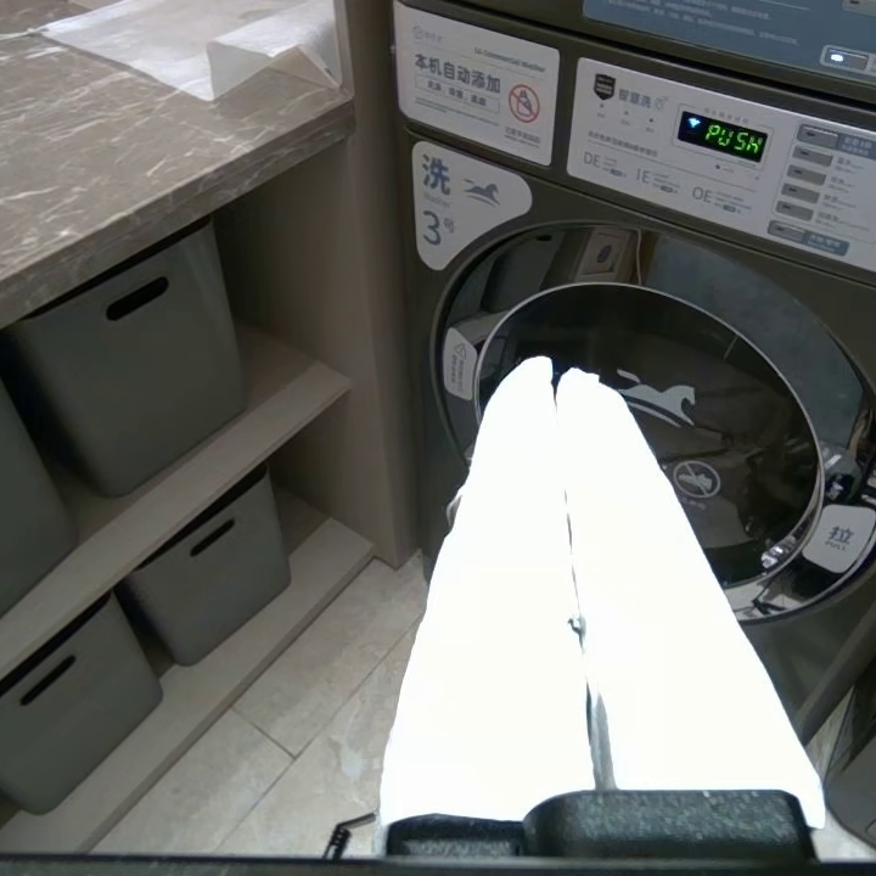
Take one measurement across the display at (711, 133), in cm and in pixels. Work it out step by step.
Physical size ≈ 6.7 cm
Opposite edges: (679, 125), (763, 148)
Size in pixels = √((763 - 679)² + (148 - 125)²) = 87 px
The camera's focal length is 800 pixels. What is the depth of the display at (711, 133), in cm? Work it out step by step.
Distance = focal length · physical size / size in pixels = 800 · 6.7 / 87 = 61.6 cm
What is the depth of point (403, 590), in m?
1.408
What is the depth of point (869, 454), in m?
0.739
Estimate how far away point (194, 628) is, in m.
1.211
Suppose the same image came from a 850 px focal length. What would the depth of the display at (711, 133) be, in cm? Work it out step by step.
Distance = focal length · physical size / size in pixels = 850 · 6.7 / 87 = 65.5 cm
